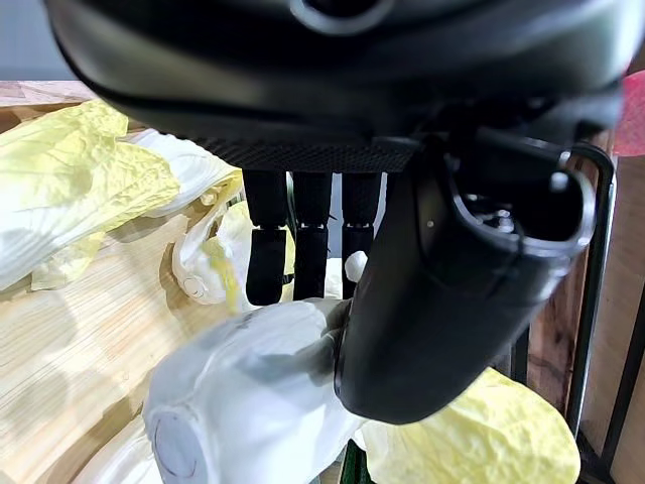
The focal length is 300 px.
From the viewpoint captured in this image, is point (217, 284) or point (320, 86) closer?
point (320, 86)

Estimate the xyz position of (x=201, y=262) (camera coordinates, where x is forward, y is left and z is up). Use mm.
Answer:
(359, 163, -9)

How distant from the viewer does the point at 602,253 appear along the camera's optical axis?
334mm

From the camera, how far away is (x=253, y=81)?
0.155 feet

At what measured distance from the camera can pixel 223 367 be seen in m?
0.104

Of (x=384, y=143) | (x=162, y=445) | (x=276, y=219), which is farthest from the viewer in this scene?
(x=276, y=219)

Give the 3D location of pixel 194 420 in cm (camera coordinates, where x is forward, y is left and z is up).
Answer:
(9.6, 4.6, -5.2)

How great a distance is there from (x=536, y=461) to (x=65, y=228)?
285 millimetres

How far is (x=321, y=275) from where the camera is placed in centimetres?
16.8

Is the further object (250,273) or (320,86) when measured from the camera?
(250,273)

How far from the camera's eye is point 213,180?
1.220ft

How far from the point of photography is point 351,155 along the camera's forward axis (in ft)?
0.273

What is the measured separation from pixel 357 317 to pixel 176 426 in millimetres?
72

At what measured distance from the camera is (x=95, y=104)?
23.3 cm

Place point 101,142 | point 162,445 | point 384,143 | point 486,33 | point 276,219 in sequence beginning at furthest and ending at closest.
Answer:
point 101,142
point 276,219
point 162,445
point 384,143
point 486,33

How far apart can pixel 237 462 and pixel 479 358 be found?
0.266 ft

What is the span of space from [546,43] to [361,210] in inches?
4.43

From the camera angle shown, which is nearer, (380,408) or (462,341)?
(462,341)

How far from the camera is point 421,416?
85 mm

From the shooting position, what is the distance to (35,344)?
231 mm

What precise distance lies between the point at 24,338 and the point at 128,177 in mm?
142

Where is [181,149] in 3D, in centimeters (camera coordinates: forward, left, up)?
(32.9, 17.0, 11.3)
